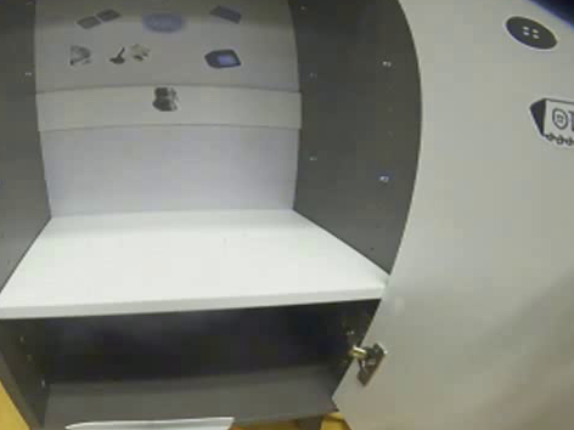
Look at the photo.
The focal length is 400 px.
**What depth would a depth sensor at the camera report for the spot at pixel (122, 203)? (in millimeters) No need to be exact.**
542

**Tell me how far into the scene the spot at pixel (397, 401) sits, measured from the camera. (in millimeters) No need to be exact.**
334

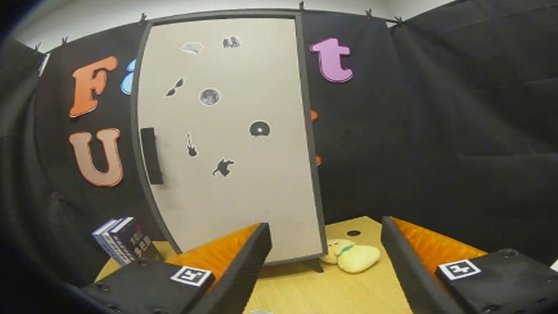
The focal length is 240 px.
**What depth would a depth sensor at the camera report for the spot at pixel (290, 255)? (in millimeters) No need to be exact.**
545

**Tell me how far into the scene the spot at pixel (312, 164) sits, measured from the camera. (in millimeters) No need to be exact.**
535

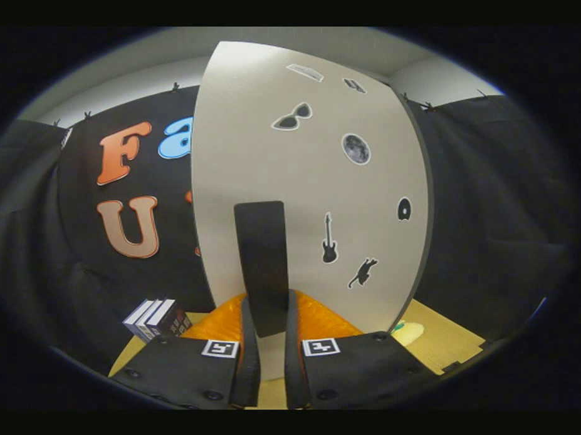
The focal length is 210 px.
**What depth would a depth sensor at the camera report for the spot at pixel (425, 285)? (in millimeters) No need to be exact.**
916

**Tell me how far into the scene the spot at pixel (130, 116) sits, measured from the camera. (in millimeters) No need to be exact.**
629

